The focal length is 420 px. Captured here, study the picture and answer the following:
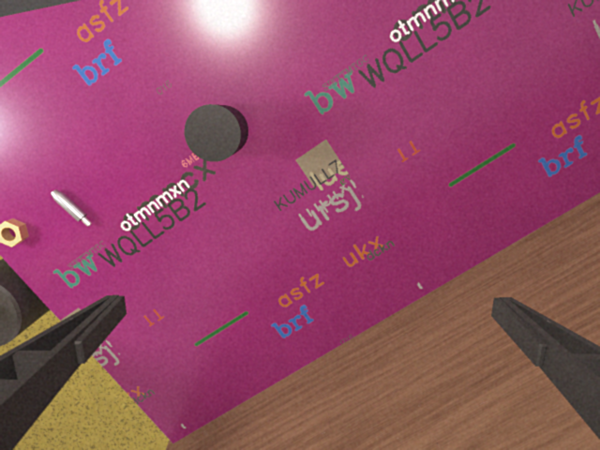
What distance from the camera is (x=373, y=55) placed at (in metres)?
0.425

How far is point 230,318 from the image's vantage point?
503 millimetres

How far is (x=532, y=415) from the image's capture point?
28.8 cm

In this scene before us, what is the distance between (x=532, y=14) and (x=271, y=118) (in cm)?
28.1

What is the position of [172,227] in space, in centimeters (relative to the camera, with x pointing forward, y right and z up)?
(47.3, -14.4, -0.3)

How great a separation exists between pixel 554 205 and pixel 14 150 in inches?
23.49

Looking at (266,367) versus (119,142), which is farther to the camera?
(266,367)

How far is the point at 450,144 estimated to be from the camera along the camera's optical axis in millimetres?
448

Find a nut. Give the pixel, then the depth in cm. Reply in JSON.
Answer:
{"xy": [18, 230], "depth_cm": 46.0}

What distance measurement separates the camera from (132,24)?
41.7 centimetres

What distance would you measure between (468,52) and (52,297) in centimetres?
54.0

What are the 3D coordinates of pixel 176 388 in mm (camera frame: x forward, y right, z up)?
(530, -157, -208)

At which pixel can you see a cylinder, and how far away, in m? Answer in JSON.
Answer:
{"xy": [216, 131], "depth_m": 0.385}

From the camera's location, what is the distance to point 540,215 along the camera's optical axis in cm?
46.9

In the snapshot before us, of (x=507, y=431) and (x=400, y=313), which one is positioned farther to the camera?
(x=400, y=313)

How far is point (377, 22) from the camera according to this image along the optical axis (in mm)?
416

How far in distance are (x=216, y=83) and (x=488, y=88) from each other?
283mm

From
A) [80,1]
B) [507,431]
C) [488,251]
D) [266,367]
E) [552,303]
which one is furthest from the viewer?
[266,367]

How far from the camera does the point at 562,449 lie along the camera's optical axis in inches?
10.14

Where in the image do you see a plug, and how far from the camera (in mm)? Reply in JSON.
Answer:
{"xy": [70, 206], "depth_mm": 456}
